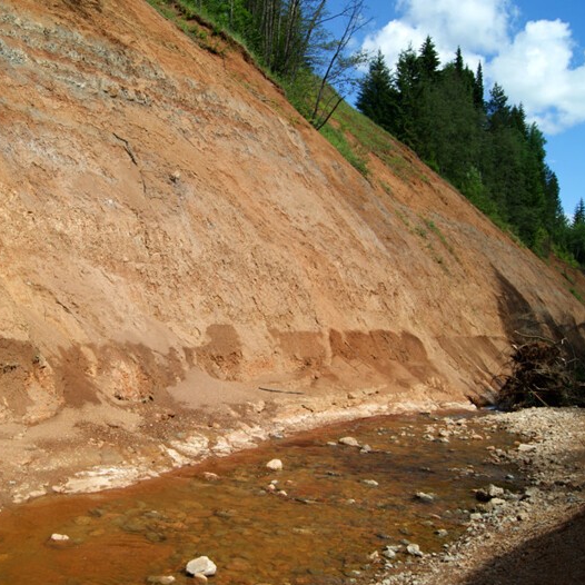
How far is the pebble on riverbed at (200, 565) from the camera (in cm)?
552.3
